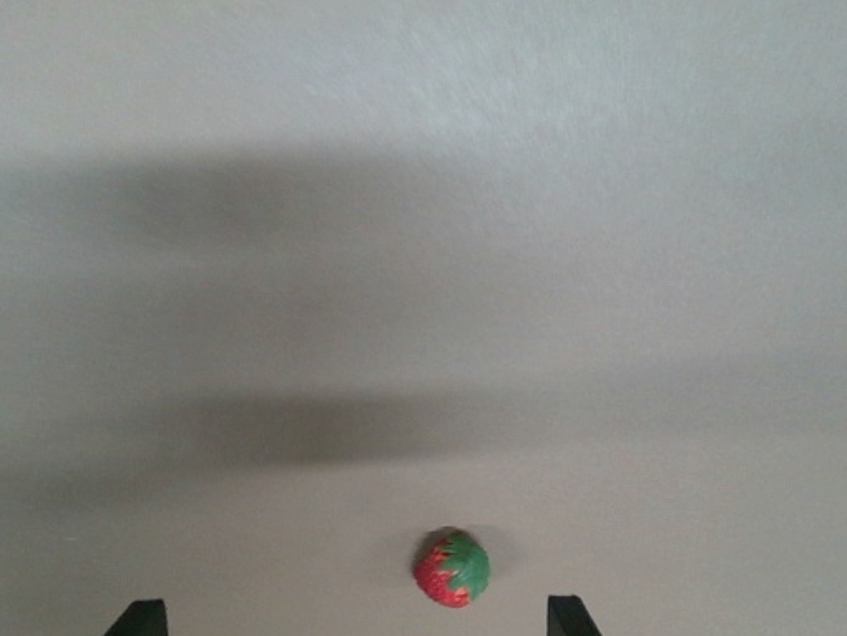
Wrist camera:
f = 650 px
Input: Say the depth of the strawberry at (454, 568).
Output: 29.6 cm
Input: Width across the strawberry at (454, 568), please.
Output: 3.2 cm
